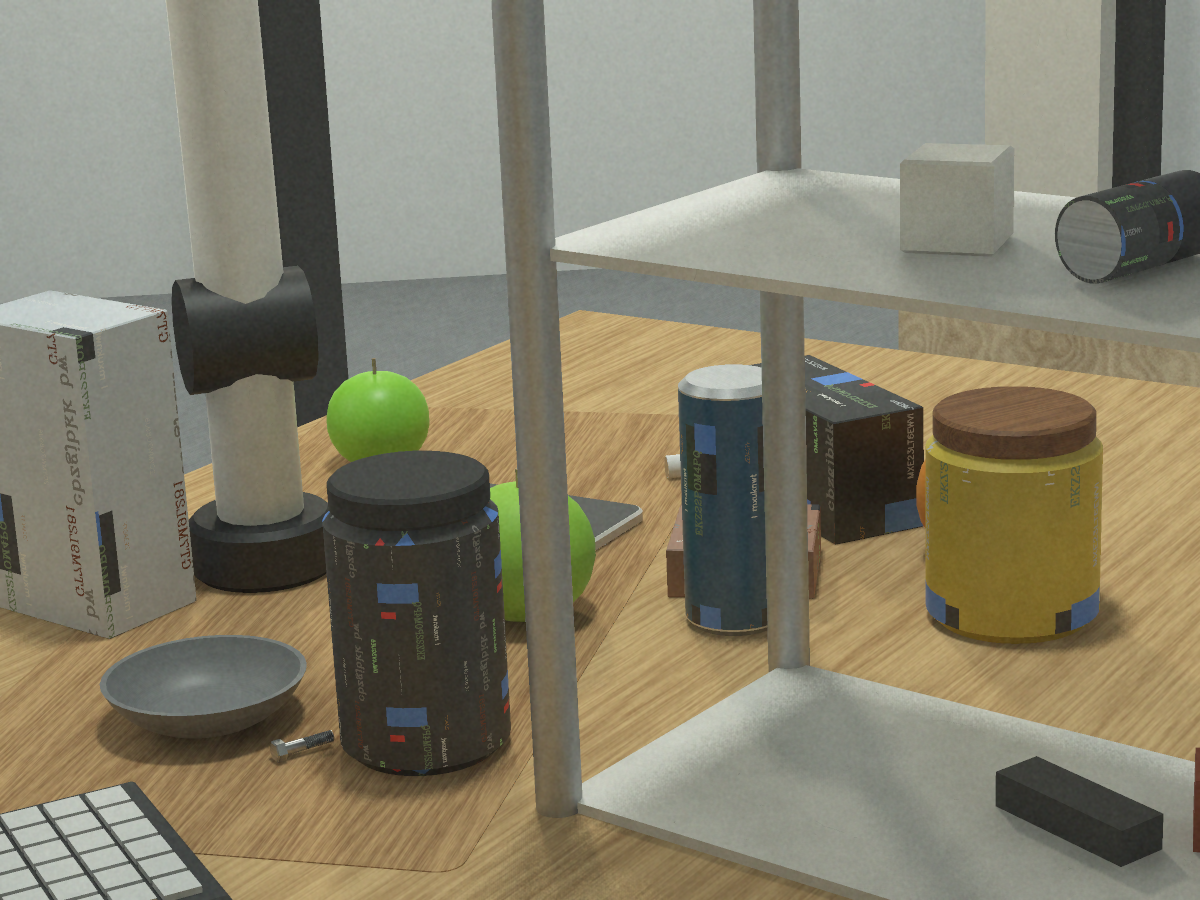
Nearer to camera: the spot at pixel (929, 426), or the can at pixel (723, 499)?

The can at pixel (723, 499).

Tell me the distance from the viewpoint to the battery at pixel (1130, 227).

89 cm.

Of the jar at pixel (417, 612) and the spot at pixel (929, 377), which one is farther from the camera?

The spot at pixel (929, 377).

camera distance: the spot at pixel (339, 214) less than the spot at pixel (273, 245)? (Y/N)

N.

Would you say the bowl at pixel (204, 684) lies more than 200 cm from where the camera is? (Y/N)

N.

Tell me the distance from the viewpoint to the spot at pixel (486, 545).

110 cm.

